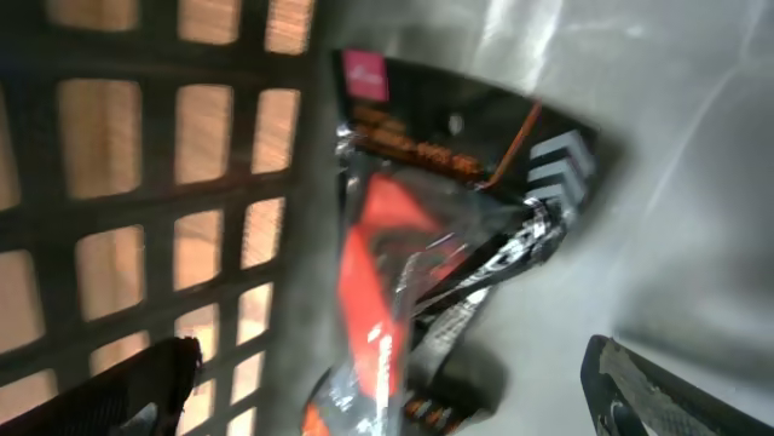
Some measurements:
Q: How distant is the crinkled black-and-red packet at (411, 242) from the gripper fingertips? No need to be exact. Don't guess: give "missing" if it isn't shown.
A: 3 cm.
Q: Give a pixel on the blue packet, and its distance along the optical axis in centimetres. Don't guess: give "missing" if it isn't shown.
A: missing
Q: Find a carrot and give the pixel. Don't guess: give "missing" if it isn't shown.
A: missing
